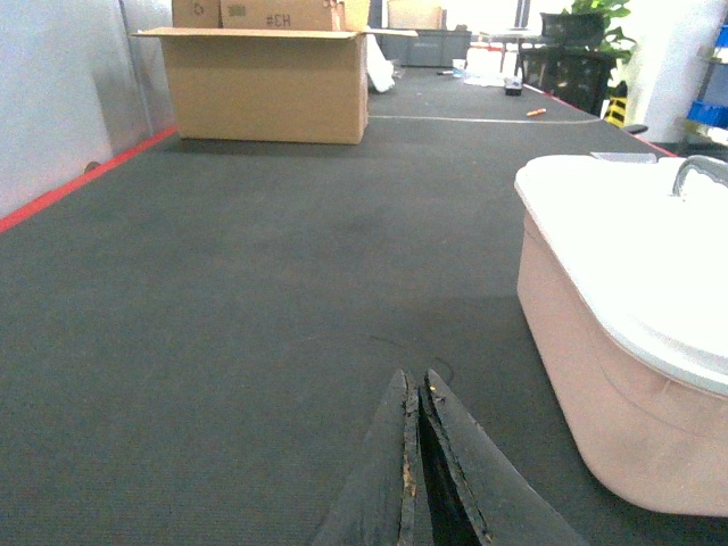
How far is the surface at column 402, row 157 from me, looking through this camera? In meters, please.
1.049
How far is the surface at column 613, row 521 from me, looking through this camera? In meters, please.
0.302
How far is the box @ column 593, row 374 from me, looking through this camera? In meters, please.
0.299
How far is the surface at column 22, row 208 from me, looking through this camera? In meters, please.
0.784
How far is the surface at column 238, row 473 from me, looking through this camera? In meters, please.
0.330
